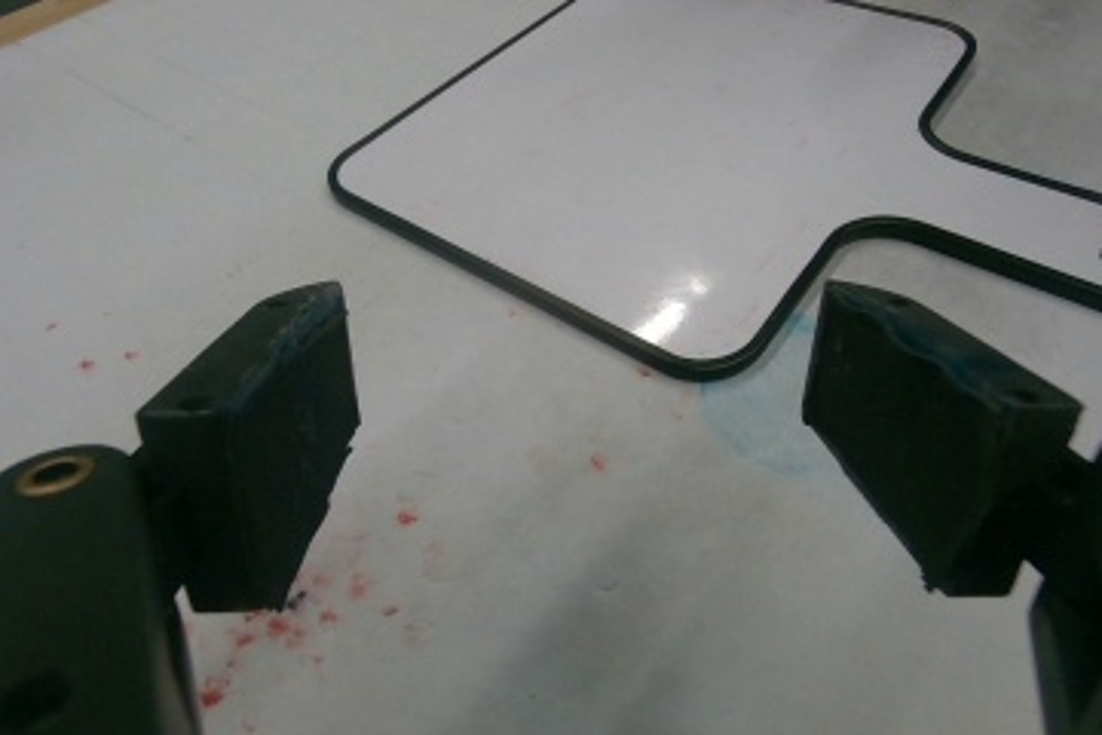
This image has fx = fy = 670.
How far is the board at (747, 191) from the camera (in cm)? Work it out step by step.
True size ≈ 23.5 cm
Edge pixels: (335, 191), (1091, 191)
Size in the image = 1091 - 335 = 756 px
Depth = focal length × true size / size in the image = 670 × 23.5 / 756 = 20.8 cm
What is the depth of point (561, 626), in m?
0.134
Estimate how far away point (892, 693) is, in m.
0.122
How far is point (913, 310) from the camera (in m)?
0.092
